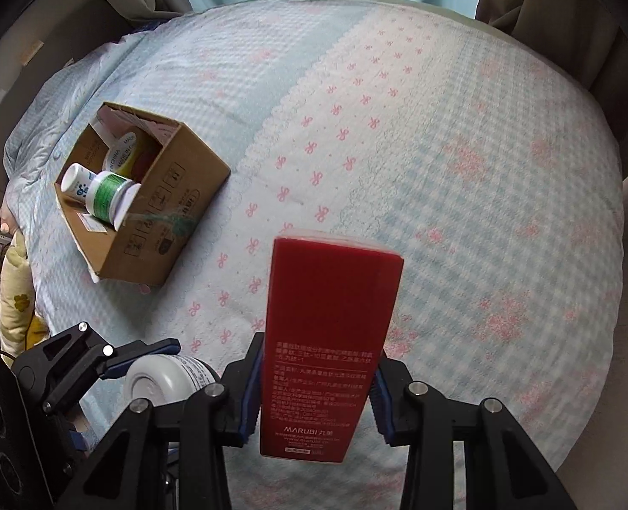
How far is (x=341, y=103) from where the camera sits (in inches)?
10.70

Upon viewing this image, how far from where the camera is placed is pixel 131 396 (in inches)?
4.13

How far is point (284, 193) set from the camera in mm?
261

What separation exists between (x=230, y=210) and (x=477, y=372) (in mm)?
293

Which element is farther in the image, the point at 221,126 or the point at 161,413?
the point at 221,126

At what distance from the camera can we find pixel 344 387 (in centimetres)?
8.1

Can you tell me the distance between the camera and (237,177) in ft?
0.929

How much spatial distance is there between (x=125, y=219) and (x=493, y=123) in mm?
403

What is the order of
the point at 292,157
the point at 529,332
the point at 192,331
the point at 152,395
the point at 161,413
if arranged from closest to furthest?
the point at 161,413 → the point at 152,395 → the point at 529,332 → the point at 192,331 → the point at 292,157

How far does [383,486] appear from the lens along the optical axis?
0.525 feet

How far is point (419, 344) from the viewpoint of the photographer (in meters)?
0.197

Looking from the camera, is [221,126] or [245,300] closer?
[245,300]

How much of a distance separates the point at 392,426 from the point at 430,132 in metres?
0.276

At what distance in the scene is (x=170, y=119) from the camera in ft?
0.655

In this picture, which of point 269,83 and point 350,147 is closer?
point 350,147

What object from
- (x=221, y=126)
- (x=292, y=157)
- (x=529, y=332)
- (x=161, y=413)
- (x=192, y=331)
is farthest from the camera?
(x=221, y=126)

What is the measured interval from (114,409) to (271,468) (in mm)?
254

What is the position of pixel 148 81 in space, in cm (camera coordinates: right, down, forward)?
(-39.6, -43.2, 42.9)

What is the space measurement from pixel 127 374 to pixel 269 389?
0.096 m

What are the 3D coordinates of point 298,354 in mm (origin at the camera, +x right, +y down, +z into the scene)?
(-5, 32, 80)

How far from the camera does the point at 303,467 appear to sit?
17.9 cm

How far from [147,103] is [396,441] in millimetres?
630

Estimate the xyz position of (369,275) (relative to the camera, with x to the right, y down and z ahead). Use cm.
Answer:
(1.6, 0.6, 7.5)
